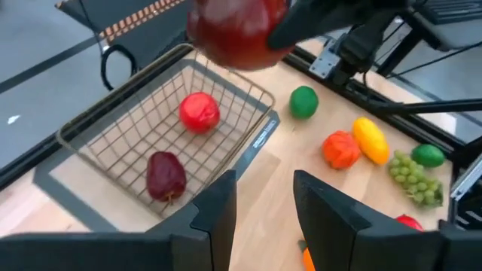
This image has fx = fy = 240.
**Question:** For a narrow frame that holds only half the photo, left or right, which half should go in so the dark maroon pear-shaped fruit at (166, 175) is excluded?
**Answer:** right

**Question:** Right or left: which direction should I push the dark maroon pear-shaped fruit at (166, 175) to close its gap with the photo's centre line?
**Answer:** right

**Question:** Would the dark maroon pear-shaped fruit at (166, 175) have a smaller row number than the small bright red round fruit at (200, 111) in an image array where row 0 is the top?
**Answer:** no

